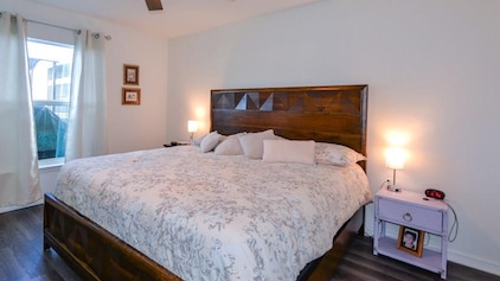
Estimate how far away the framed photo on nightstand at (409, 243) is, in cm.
240.0
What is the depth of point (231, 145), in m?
3.18
